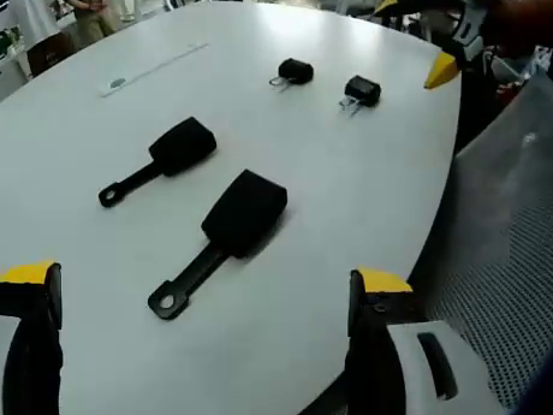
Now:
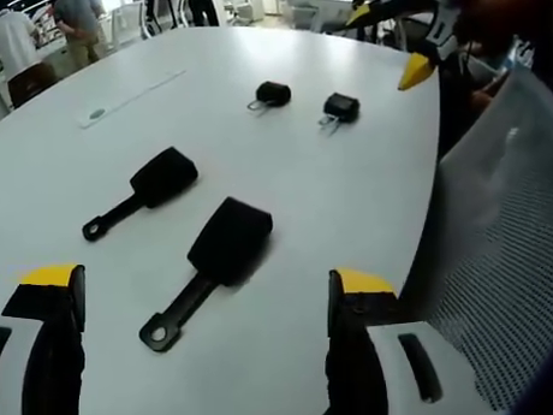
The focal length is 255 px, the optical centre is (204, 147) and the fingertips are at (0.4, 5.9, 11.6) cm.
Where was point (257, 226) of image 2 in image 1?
[272, 201]
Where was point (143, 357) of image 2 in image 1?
[150, 324]
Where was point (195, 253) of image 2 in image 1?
[208, 223]
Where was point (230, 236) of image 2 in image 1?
[244, 209]
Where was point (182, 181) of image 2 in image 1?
[200, 151]
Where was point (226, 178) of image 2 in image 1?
[245, 150]
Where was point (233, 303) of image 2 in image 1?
[244, 275]
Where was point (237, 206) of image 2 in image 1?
[253, 179]
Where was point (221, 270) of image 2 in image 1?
[234, 242]
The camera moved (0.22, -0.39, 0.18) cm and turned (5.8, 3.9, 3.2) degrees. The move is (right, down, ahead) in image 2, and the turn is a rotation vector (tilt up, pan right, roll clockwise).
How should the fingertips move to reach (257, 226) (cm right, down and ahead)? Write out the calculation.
In image 1: (272, 201)
Lens distortion: small
Corrected for the turn = (272, 201) rotated by (-5.8, -3.9, -3.2) degrees = (259, 224)
Disparity in x = 259 - 257 = 2 px, too small to triangulate
Estimated depth ≈ 20.2 cm
Right of the camera ≈ 4.4 cm
Down from the camera ≈ 6.6 cm
Offset = (right, down, depth) - fingertips = (4.4, 6.6, 20.2) - (0.4, 5.9, 11.6) = (4.0, 0.7, 8.6) cm
Between the fingers? no
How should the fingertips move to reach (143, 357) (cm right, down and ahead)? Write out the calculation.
In image 1: (150, 324)
Lens distortion: too large to triangulate
Estimated depth ≈ 15.1 cm
Right of the camera ≈ -4.9 cm
Down from the camera ≈ 17.1 cm
Offset = (right, down, depth) - fingertips = (-4.9, 17.1, 15.1) - (0.4, 5.9, 11.6) = (-5.3, 11.2, 3.5) cm
Between the fingers? no
